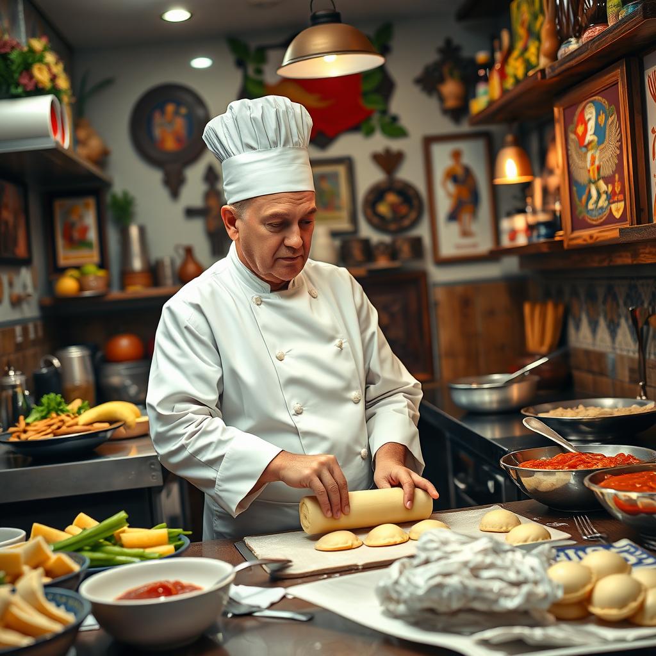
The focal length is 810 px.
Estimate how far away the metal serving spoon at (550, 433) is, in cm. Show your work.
Opposite edges: (523, 418), (577, 450)
True span across the view ≈ 16.0 cm
Span in the image = √((577 - 523)² + (450 - 418)²) = 63 px
Depth = focal length · true span / span in the image = 810 · 16.0 / 63 = 205.7 cm
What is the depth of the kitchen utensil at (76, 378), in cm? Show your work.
Opposite edges: (80, 345), (90, 405)
True span across the view ≈ 29.5 cm
Span in the image = √((90 - 80)² + (405 - 345)²) = 61 px
Depth = focal length · true span / span in the image = 810 · 29.5 / 61 = 391.7 cm
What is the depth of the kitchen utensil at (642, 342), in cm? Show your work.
Opposite edges: (635, 306), (646, 399)
True span across the view ≈ 33.4 cm
Span in the image = √((646 - 635)² + (399 - 306)²) = 94 px
Depth = focal length · true span / span in the image = 810 · 33.4 / 94 = 287.8 cm
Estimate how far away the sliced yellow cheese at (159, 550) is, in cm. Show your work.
Opposite edges: (145, 551), (174, 546)
True span across the view ≈ 5.3 cm
Span in the image = √((174 - 145)² + (551 - 546)²) = 29 px
Depth = focal length · true span / span in the image = 810 · 5.3 / 29 = 148.0 cm
